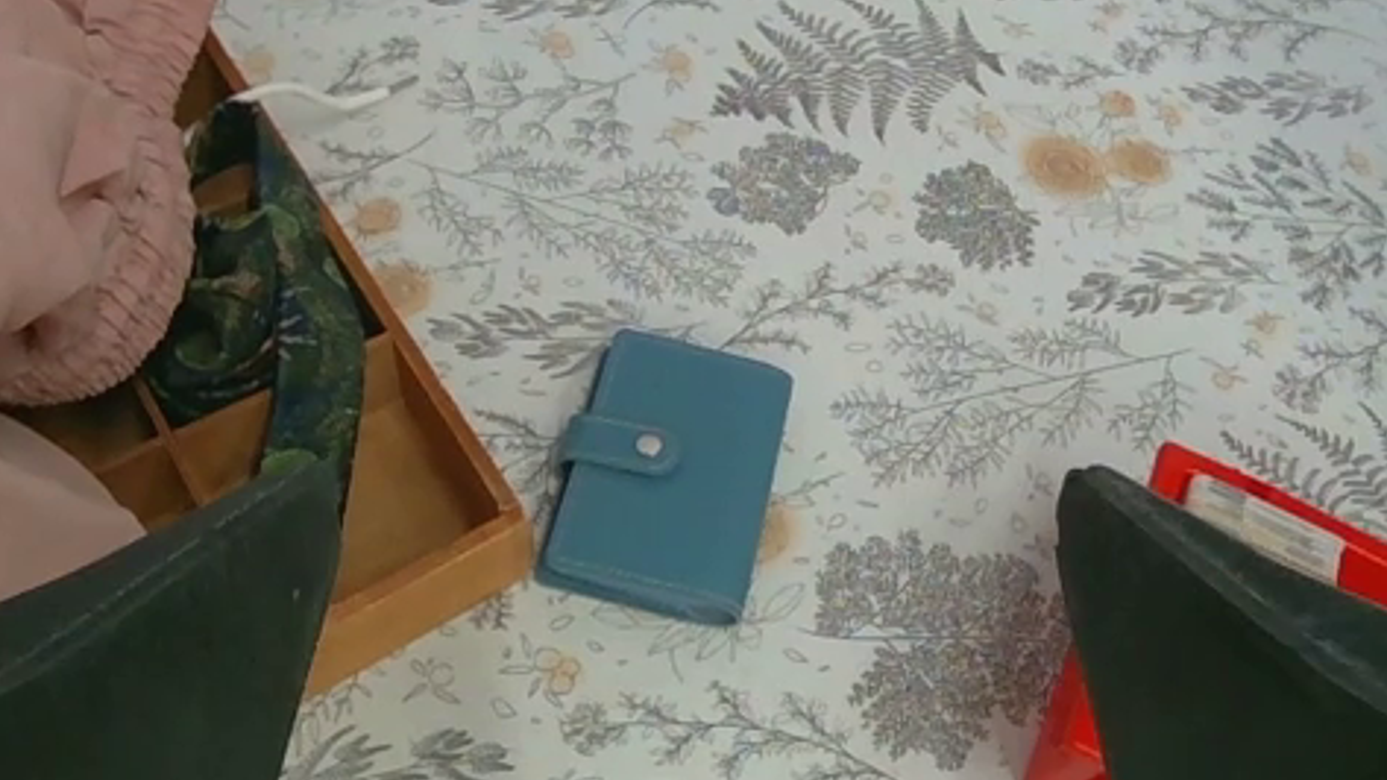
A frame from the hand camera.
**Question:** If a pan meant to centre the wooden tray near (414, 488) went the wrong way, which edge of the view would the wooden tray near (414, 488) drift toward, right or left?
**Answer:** left

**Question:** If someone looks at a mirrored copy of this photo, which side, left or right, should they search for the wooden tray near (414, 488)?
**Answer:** right

